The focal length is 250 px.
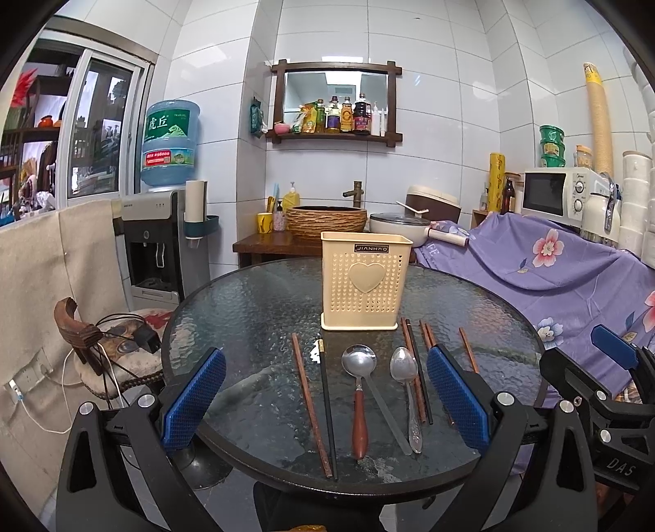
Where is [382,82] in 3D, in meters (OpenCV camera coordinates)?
(0.333, -1.162, 1.163)

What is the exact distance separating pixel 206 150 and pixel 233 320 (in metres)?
0.96

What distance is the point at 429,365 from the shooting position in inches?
4.24

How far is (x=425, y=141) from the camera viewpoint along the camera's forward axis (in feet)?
4.13

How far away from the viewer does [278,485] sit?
0.16 metres

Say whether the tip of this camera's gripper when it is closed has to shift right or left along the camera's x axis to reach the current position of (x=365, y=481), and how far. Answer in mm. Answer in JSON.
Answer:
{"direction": "right", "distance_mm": 34}

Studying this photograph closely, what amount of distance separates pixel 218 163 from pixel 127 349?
89.9cm

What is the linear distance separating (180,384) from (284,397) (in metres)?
0.22

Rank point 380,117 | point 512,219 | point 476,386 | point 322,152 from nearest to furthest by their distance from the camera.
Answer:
1. point 476,386
2. point 512,219
3. point 380,117
4. point 322,152

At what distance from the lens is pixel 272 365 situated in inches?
12.89

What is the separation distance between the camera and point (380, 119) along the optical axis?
1188 millimetres

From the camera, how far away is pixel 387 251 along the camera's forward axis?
1.237 ft

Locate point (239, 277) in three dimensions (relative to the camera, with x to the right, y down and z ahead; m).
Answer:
(-0.241, 0.005, 0.662)

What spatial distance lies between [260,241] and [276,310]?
0.71 metres

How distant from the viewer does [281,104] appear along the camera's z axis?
123.4 cm

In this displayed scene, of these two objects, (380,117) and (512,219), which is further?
(380,117)

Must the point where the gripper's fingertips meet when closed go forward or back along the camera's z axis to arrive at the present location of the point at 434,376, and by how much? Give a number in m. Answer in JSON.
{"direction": "back", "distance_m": 0.029}

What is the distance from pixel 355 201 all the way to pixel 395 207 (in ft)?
0.83

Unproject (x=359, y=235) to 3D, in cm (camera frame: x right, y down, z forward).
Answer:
(5.7, -7.0, 43.6)

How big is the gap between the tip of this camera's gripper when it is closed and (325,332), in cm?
29.3

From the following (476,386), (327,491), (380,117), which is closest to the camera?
(476,386)

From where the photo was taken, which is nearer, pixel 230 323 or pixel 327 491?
pixel 327 491

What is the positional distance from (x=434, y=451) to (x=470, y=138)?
1652mm

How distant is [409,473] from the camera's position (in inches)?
6.66

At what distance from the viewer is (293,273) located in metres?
0.71

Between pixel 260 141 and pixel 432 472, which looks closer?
pixel 432 472

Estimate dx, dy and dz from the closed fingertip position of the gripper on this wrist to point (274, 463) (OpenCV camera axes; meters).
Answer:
(-0.049, 0.140, 0.052)
